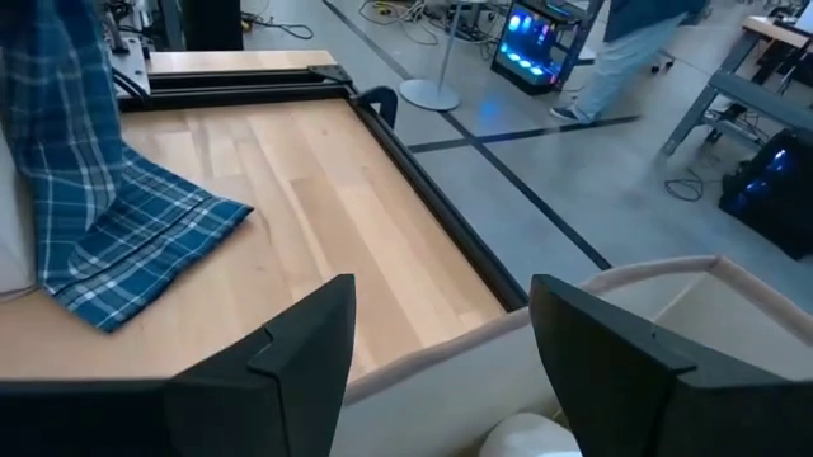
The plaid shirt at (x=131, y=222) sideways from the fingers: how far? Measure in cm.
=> Left by 28.7 cm
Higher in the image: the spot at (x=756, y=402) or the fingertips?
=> The fingertips
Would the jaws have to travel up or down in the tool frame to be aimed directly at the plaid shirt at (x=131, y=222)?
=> Down
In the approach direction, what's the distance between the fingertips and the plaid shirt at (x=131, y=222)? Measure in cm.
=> 28.6 cm
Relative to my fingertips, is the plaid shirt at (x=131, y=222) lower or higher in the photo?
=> Higher
